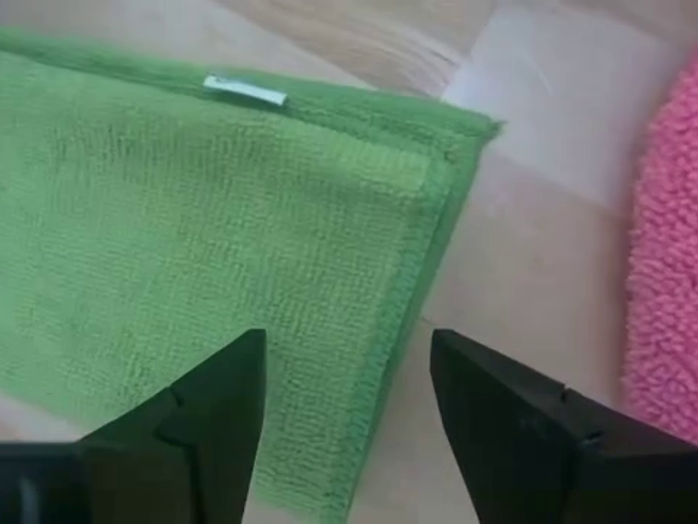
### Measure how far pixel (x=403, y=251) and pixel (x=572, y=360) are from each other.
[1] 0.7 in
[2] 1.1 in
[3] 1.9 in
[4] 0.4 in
3

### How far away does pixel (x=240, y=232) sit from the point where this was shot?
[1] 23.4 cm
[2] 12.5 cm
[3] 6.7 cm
2

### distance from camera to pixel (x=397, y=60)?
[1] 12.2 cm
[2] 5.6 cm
1

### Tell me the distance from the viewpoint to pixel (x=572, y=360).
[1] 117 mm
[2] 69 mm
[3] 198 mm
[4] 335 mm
1

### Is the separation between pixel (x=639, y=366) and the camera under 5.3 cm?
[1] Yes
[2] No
2

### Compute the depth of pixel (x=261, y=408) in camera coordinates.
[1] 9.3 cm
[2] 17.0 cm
1

